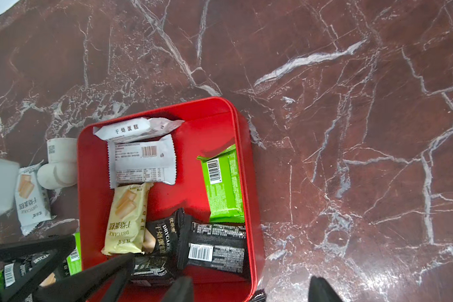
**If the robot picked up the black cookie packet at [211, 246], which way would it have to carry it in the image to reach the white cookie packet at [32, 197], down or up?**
up

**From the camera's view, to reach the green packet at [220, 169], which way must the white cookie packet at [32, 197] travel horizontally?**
right

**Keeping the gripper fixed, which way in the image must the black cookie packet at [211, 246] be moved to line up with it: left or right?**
right

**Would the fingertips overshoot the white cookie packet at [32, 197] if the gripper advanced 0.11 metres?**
No.

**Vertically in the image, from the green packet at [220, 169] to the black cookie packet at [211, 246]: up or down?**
down

